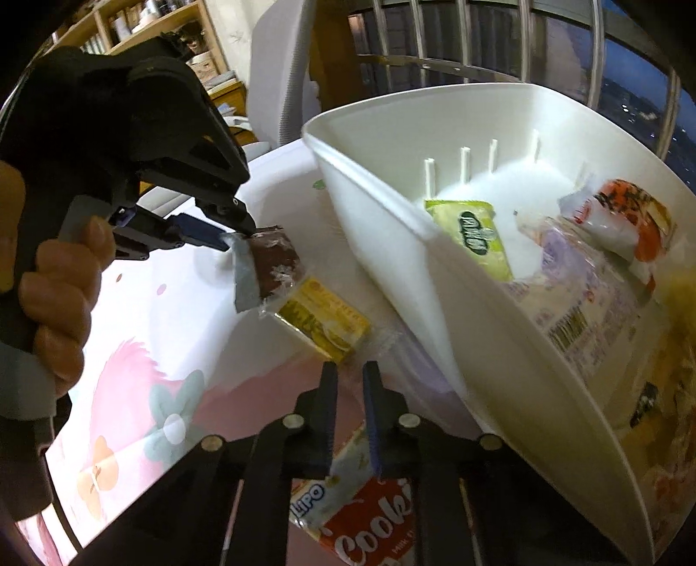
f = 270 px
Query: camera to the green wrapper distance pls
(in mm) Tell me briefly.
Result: Roughly 143 mm from the viewpoint.
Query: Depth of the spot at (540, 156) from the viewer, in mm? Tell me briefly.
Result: About 193 mm from the camera.
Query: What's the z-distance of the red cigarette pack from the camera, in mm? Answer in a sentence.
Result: I can't answer that: there isn't a red cigarette pack in the photo.
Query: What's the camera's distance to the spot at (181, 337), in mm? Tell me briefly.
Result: Maybe 169 mm.
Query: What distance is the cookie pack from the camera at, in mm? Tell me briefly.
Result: Approximately 82 mm.
